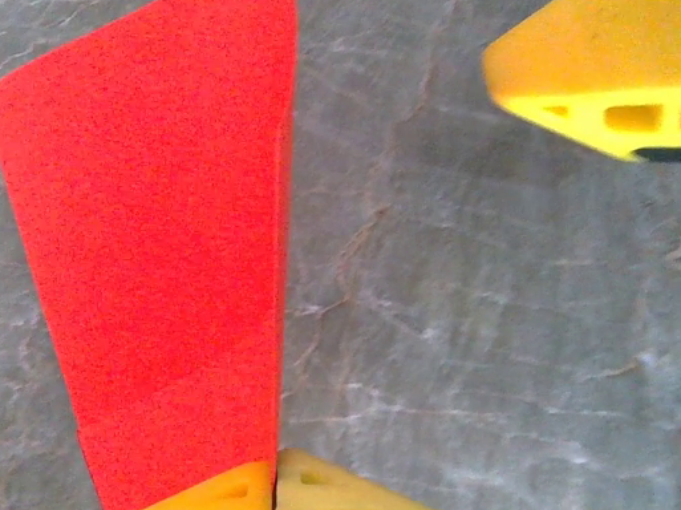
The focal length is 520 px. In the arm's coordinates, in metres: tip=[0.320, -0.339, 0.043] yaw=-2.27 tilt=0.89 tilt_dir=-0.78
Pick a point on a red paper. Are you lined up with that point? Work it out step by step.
Red paper: pixel (158, 222)
Where the gripper would land if it went straight down: (273, 493)
Offset right in the picture ≈ -0.032 m
Offset up in the picture ≈ 0.069 m
Picture right, in the arm's axes = (cos(yaw), sin(yaw)) = (cos(-2.27), sin(-2.27)) = (-0.644, -0.765)
Picture up, in the arm's axes = (-sin(yaw), cos(yaw)) = (0.765, -0.644)
Move = offset right × picture right + offset up × picture up = -0.032 × (-0.644, -0.765) + 0.069 × (0.765, -0.644) = (0.073, -0.020) m
New position = tip + move = (0.320, -0.339) + (0.073, -0.020) = (0.393, -0.359) m
Distance to move = √(0.073² + (-0.020)²) = 0.076 m
Lined up (within 0.02 m)? 0.076 ≥ 0.02, so no
